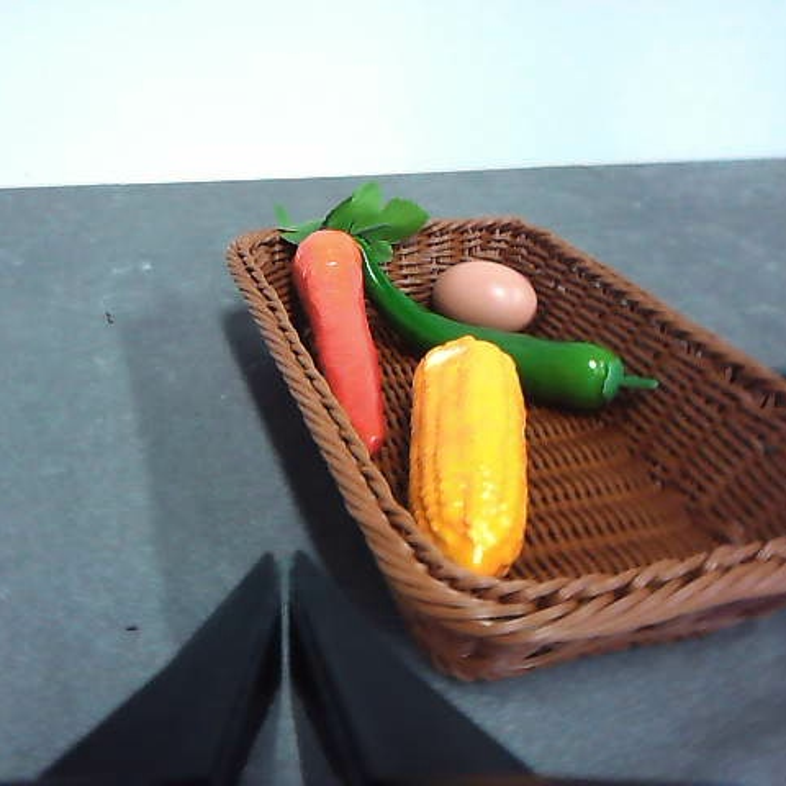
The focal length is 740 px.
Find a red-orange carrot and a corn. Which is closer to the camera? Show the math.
Red-orange carrot: at (343, 328), depth ≈ 35.8 cm
Corn: at (469, 454), depth ≈ 26.1 cm
Depths: 26.1 < 35.8
Answer: corn
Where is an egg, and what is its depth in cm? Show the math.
Pixel: (485, 295)
Opposite edges: (434, 283), (535, 304)
Size in the image = √((535 - 434)² + (304 - 283)²) = 103 px
Real size ≈ 5.7 cm
Depth = focal length × real size / size in the image = 740 × 5.7 / 103 = 41.0 cm
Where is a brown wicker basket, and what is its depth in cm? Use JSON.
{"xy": [667, 542], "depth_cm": 29.5}
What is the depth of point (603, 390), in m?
0.34
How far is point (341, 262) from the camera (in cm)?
38.5
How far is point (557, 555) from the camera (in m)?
0.28
